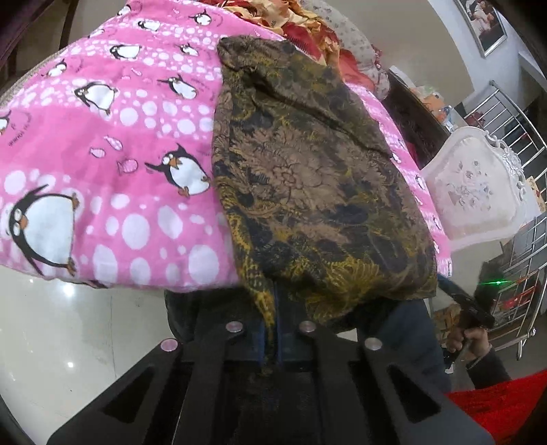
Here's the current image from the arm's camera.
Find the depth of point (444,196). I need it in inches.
about 24.8 in
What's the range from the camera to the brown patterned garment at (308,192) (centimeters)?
about 20.6 cm
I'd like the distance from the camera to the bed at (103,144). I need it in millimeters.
about 109 mm
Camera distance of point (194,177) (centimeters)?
about 15.2 cm
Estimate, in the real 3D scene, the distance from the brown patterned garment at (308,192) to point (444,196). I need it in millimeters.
about 804 mm
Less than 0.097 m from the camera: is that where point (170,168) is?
no
